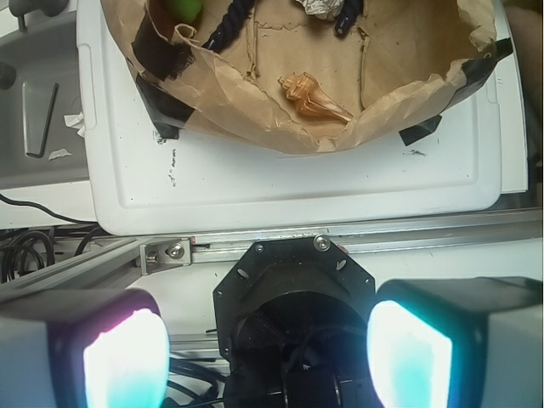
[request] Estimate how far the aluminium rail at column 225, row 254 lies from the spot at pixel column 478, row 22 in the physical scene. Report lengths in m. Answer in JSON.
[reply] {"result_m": 0.268}
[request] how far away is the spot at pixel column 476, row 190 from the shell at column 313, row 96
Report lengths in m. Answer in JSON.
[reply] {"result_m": 0.194}
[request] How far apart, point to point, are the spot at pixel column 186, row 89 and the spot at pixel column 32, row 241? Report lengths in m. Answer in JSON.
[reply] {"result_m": 0.285}
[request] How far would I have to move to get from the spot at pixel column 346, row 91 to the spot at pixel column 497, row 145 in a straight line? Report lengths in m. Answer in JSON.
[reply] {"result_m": 0.170}
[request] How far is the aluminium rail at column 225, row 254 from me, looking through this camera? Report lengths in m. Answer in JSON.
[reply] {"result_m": 0.289}
